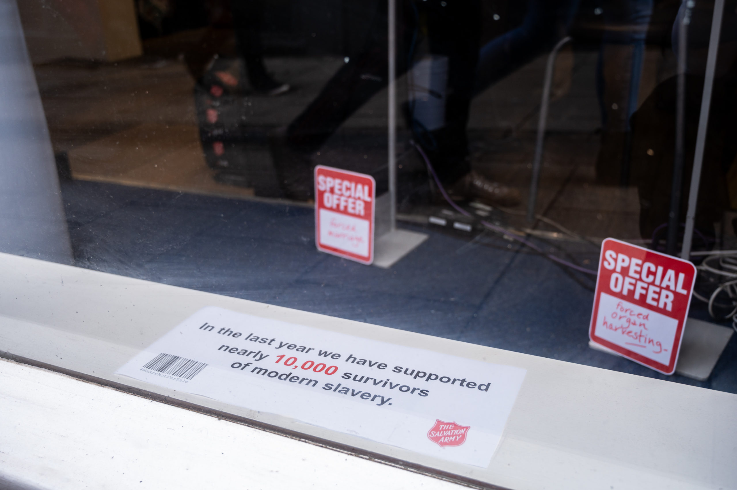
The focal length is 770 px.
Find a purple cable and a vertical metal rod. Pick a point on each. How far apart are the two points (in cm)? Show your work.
Purple cable: at (495, 227), depth ≈ 139.1 cm
Vertical metal rod: at (541, 129), depth ≈ 150.0 cm
Gap in the image plane ≈ 22.3 cm
Depth gap = 150.0 − 139.1 = 10.9 cm
Straight-line distance = √(gap in the image plane² + depth gap²) = √(22.3² + 10.9²) = 24.8 cm
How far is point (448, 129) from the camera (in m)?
1.490
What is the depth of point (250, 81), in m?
1.332
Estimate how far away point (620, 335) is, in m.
1.007
